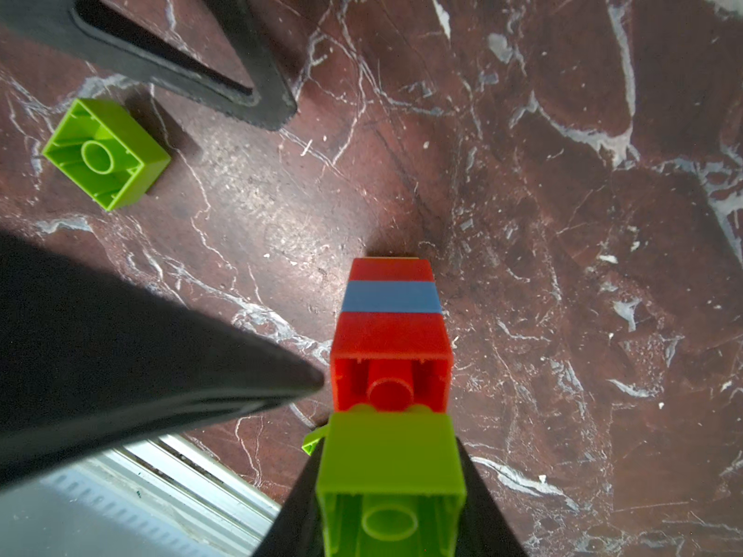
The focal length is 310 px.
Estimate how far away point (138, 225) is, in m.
0.17
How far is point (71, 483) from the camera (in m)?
0.26
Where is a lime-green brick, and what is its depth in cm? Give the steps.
Position in the image: (102, 149)
Opposite edges: (76, 184), (133, 119)
Span in the image = √((133 - 76)² + (184 - 119)²) = 86 px
True span ≈ 3.7 cm
Depth = focal length × true span / span in the image = 310 × 3.7 / 86 = 13.3 cm
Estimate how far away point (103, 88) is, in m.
0.14
